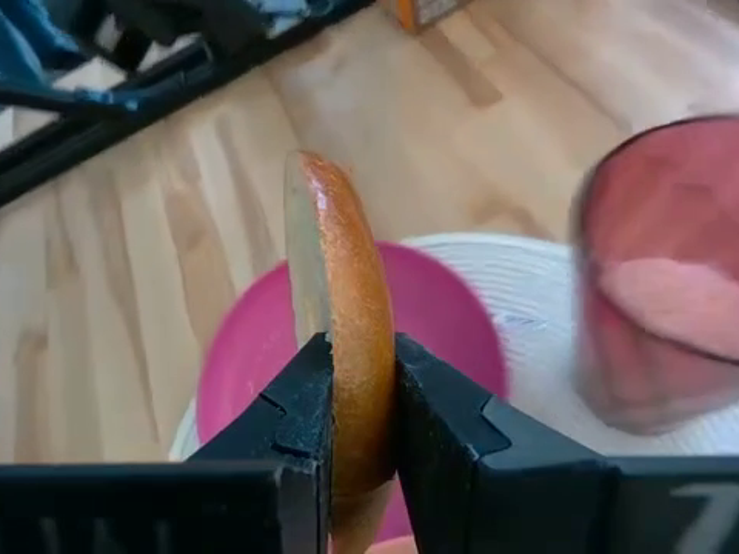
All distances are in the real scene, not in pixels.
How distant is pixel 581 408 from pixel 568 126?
219 mm

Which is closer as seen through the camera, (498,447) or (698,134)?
(498,447)

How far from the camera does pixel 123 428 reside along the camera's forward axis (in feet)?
1.24

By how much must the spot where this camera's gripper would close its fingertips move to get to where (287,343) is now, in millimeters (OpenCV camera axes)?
(-62, 31, 250)

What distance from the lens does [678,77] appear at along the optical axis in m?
0.39

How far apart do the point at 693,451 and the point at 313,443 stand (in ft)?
0.94

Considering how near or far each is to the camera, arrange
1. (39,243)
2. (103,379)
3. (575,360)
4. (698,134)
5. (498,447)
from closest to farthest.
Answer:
(498,447) → (698,134) → (575,360) → (103,379) → (39,243)

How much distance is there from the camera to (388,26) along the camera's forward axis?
0.54m

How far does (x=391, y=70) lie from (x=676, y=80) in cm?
24.2

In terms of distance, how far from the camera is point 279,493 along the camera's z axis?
3.3 cm

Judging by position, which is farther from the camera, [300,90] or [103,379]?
[300,90]

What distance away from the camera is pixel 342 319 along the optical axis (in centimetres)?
9.0

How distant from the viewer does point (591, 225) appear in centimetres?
18.3

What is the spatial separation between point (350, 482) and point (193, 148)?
0.52m

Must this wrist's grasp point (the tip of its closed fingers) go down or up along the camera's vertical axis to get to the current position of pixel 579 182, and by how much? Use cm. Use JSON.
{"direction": "up", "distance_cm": 8.7}

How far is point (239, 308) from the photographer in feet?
1.22

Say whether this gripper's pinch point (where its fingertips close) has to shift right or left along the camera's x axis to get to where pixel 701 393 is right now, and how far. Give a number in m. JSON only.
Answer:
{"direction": "right", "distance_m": 0.114}

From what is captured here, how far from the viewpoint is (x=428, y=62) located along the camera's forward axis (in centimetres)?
47.8

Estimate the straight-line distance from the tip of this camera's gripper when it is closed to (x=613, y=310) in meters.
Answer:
0.10

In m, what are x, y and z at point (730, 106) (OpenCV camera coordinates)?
(0.254, -0.121, 0.371)

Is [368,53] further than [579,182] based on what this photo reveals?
Yes

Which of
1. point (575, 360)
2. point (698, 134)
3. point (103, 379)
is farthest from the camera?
point (103, 379)

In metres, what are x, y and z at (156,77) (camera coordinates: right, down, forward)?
(-0.264, -0.247, 0.589)

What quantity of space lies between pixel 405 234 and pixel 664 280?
192 millimetres

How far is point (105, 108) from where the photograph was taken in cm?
55.1

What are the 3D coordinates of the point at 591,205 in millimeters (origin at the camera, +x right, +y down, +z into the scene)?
(78, -25, 181)

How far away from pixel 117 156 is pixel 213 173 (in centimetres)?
15.5
